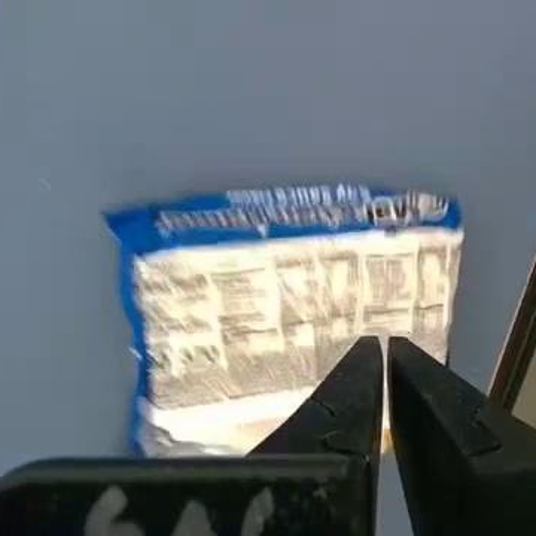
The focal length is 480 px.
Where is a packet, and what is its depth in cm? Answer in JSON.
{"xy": [277, 304], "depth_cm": 16.1}
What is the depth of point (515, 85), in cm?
19.9
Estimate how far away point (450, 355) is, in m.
0.237
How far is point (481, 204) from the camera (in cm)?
21.3
